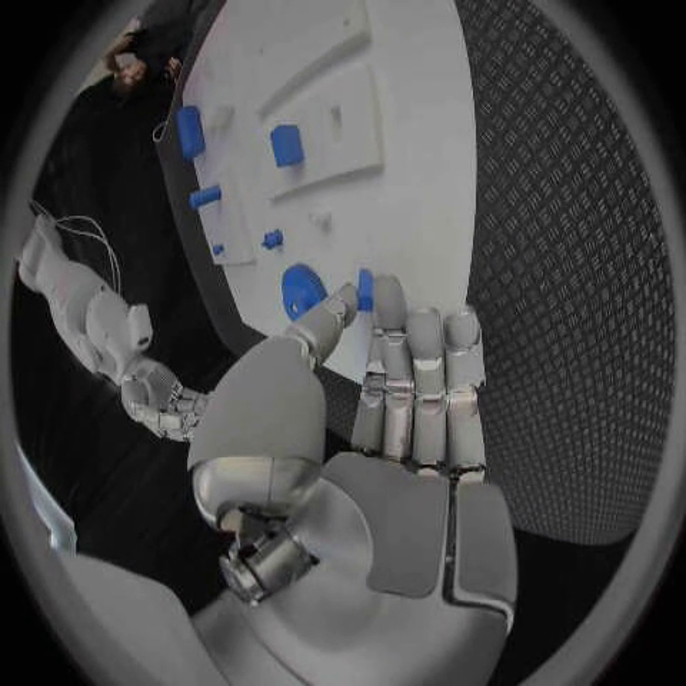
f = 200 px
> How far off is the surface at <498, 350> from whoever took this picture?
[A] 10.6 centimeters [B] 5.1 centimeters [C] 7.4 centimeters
A
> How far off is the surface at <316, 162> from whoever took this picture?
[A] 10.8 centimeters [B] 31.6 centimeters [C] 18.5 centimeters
A
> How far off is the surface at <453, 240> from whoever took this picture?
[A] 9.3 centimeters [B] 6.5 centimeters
A
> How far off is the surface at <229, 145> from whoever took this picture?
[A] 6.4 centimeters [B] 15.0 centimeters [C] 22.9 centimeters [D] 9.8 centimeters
B
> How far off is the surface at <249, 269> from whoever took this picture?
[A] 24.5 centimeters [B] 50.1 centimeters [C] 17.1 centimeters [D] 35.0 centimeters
A
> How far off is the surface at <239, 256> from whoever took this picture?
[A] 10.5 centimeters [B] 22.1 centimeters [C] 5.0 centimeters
B
